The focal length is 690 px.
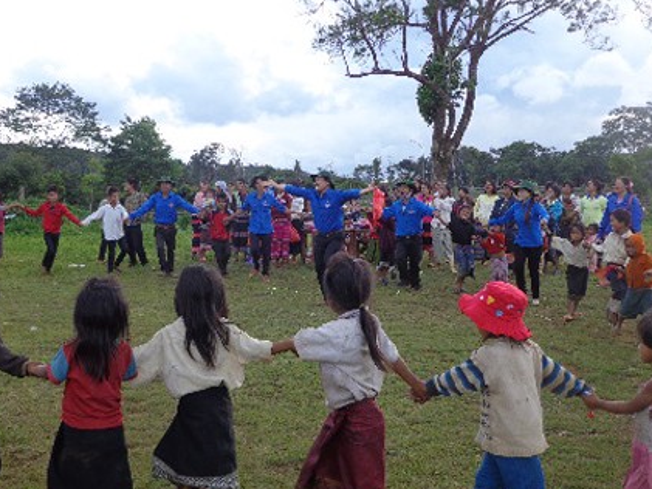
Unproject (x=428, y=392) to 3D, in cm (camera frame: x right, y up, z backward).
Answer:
(51, -75, -349)

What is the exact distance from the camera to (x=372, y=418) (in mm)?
3482

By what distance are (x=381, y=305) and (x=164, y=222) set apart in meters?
4.94

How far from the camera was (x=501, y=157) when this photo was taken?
43115 millimetres

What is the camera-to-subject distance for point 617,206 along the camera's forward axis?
36.4 ft

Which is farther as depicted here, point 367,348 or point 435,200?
point 435,200

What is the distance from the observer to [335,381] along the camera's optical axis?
3477 mm

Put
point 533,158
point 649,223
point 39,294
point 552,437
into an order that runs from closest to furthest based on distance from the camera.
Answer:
point 552,437
point 39,294
point 649,223
point 533,158

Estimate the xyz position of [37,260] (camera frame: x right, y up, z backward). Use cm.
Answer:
(-664, -37, -1534)

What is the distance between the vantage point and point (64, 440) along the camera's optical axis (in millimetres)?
3255

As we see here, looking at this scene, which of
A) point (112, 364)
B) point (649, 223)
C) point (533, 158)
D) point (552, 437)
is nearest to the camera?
point (112, 364)

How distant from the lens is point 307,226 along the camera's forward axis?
1489 cm

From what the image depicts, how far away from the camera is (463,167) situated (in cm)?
4215

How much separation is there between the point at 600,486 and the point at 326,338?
89.8 inches

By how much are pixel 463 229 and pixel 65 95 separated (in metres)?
48.0

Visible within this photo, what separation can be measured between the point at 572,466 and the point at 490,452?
1.67 meters

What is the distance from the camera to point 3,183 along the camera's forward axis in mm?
28777

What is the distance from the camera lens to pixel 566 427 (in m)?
5.47

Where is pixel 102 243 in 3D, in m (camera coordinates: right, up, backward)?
(-4.90, 0.02, -14.74)

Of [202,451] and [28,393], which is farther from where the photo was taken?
[28,393]

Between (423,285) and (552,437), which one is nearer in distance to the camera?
(552,437)

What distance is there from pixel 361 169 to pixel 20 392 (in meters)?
30.7

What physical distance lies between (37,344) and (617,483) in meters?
6.20
